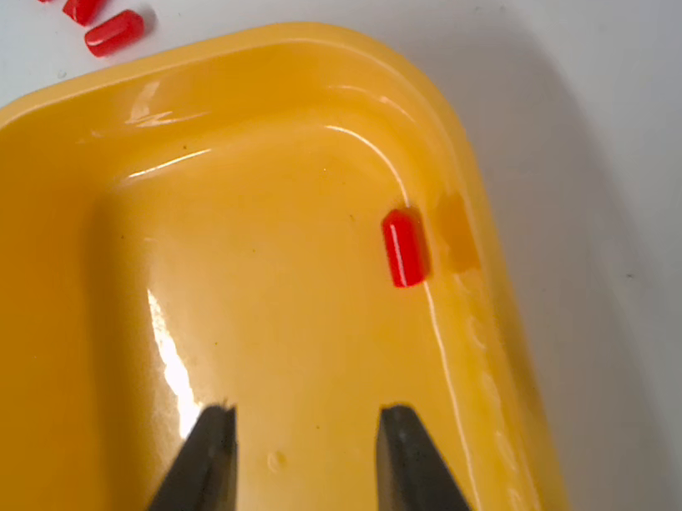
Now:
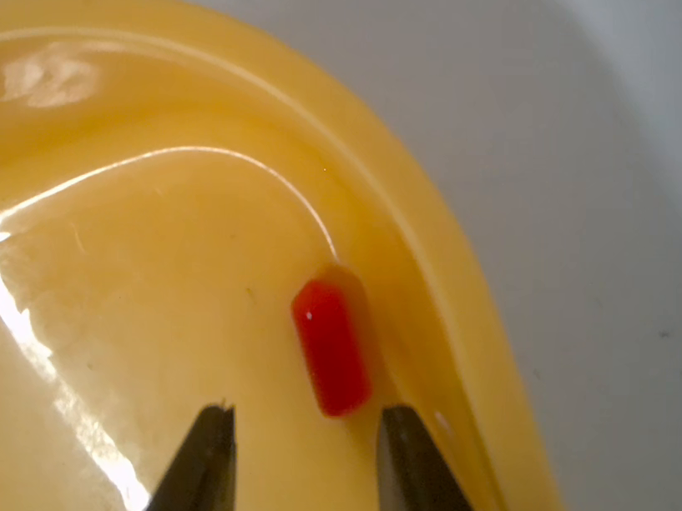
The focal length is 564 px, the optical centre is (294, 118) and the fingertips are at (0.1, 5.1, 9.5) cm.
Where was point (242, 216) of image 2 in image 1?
[351, 170]
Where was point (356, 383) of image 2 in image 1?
[414, 263]
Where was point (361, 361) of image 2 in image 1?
[418, 252]
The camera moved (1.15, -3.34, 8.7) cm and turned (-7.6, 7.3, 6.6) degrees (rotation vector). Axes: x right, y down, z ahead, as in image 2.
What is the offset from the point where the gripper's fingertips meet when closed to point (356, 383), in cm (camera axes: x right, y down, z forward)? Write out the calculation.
Same point in image 1: (414, 263)
Lens distortion: small
With the camera's turn undone = (414, 263) rotated by (7.6, -7.3, -6.6) degrees = (350, 173)
Disparity in y = 173 − 383 = -210 px
Pixels from centre = 173 − 118 = 55 px
Depth = (focal length × move down − pixels from centre × move ahead) / disparity = (564 × (-3.34) − 55 × 8.7) / (-210) = (-1883.76 − 478.5) / (-210) = -2362.26 / (-210) = 11.2 cm
Right of the camera ≈ 1.2 cm
Down from the camera ≈ 4.9 cm
From the fingertips = (right, down, depth) − fingertips = (1.2, 4.9, 11.2) − (0.1, 5.1, 9.5) = (1.1, -0.2, 1.7) cm
Would the fingertips close on that exact spot? no
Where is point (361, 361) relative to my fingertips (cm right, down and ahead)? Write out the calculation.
Same point in image 1: (418, 252)
Lens distortion: small
With the camera's turn undone = (418, 252) rotated by (7.6, -7.3, -6.6) degrees = (352, 163)
Disparity in y = 163 − 361 = -198 px
Pixels from centre = 163 − 118 = 45 px
Depth = (focal length × move down − pixels from centre × move ahead) / disparity = (564 × (-3.34) − 45 × 8.7) / (-198) = (-1883.76 − 391.5) / (-198) = -2275.26 / (-198) = 11.5 cm
Right of the camera ≈ 1.4 cm
Down from the camera ≈ 4.6 cm
From the fingertips = (right, down, depth) − fingertips = (1.4, 4.6, 11.5) − (0.1, 5.1, 9.5) = (1.3, -0.5, 2.0) cm
Would the fingertips close on that exact spot? no
